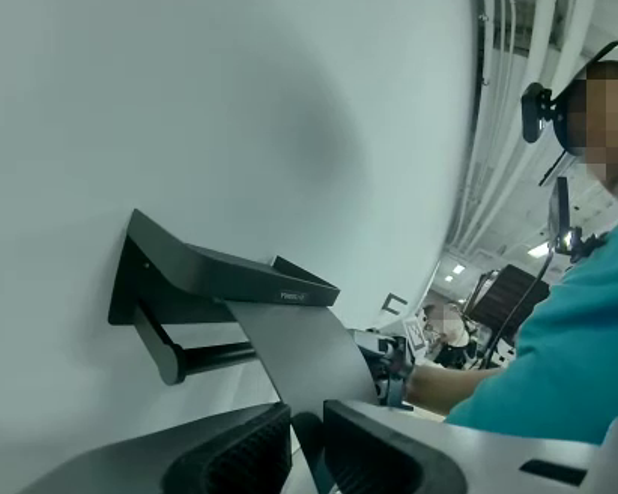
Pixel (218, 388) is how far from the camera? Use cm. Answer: 28.4
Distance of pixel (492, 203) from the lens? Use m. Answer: 2.220
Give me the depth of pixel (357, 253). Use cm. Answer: 53.4
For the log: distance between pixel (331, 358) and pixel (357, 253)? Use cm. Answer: 41.1
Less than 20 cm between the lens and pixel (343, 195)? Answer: no
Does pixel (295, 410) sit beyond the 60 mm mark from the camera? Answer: yes
